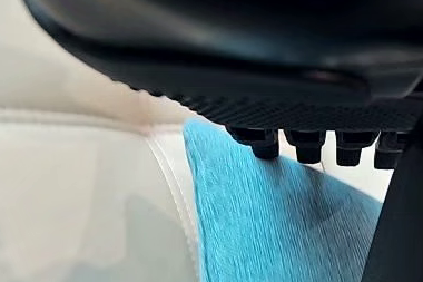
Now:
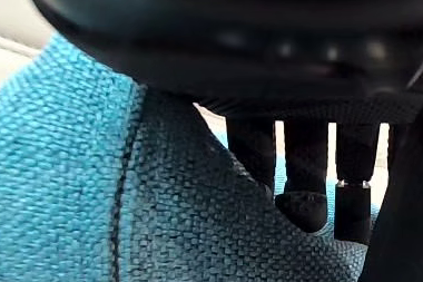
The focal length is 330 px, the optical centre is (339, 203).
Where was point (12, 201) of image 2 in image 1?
out of view
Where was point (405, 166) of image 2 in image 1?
on the gripper
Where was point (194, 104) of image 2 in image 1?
on the gripper
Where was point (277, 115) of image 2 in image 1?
on the gripper
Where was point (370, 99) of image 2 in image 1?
on the gripper
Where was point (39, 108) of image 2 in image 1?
out of view
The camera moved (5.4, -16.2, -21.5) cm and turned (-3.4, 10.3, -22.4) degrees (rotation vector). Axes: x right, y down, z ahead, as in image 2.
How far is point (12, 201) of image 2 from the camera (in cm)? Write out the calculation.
Match in image 1: out of view, so can't triangulate
Depth by eye ≈ 5.5 cm
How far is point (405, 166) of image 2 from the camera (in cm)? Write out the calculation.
Match in image 1: it moves with the camera, so can't triangulate
Depth by eye ≈ 5.5 cm
